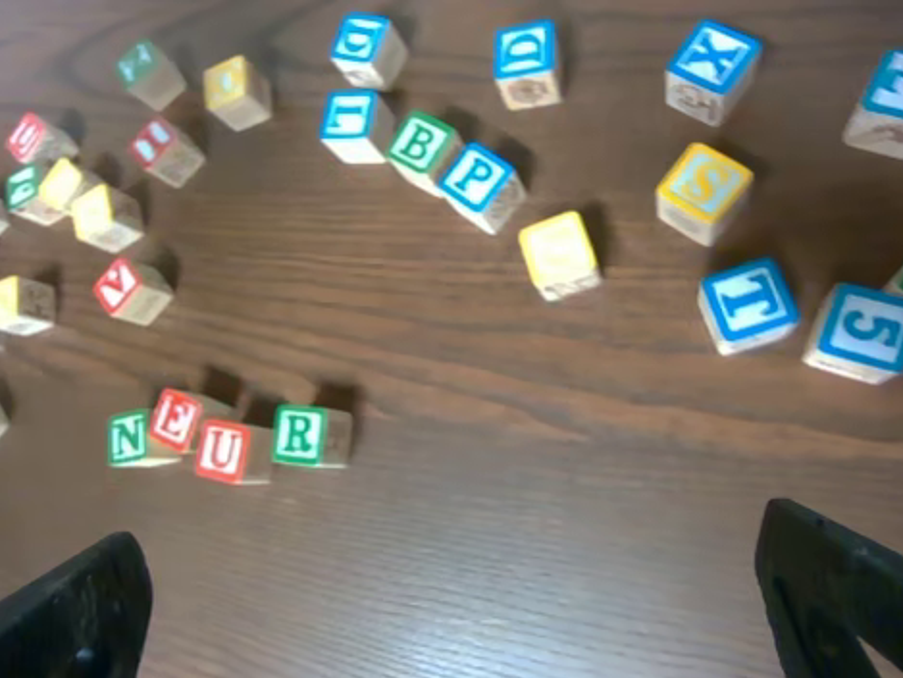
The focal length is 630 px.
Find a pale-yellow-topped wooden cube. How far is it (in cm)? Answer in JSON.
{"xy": [18, 297], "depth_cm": 42.1}
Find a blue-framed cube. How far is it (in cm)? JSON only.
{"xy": [749, 309], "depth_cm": 26.0}
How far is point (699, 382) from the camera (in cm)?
28.9
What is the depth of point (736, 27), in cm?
31.7
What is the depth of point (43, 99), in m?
0.501
